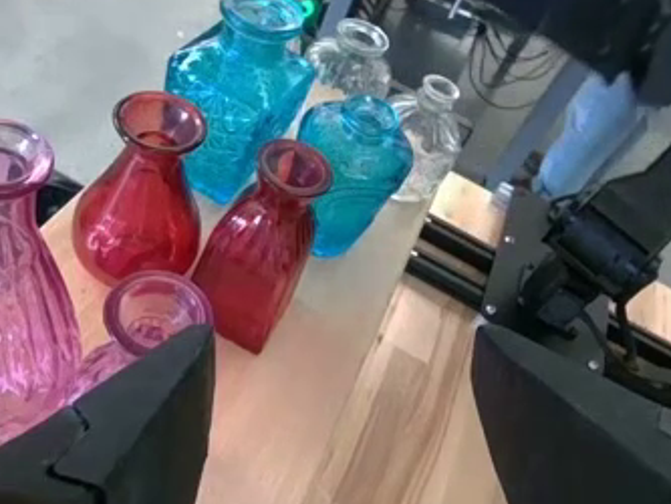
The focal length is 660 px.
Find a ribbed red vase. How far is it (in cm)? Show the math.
Pixel: (260, 238)
Endpoints: (223, 220), (304, 260)
Span in pixels = √((304 - 223)² + (260 - 220)²) = 90 px
Physical span ≈ 4.5 cm
Distance from the camera = focal length × physical span / span in pixels = 660 × 4.5 / 90 = 33.0 cm
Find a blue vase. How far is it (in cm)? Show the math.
Pixel: (234, 73)
Endpoints: (182, 49), (288, 127)
Span in pixels = √((288 - 182)² + (127 - 49)²) = 132 px
Physical span ≈ 7.2 cm
Distance from the camera = focal length × physical span / span in pixels = 660 × 7.2 / 132 = 36.0 cm
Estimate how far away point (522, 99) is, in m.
2.600
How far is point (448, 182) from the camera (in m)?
0.750
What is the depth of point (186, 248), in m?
0.351
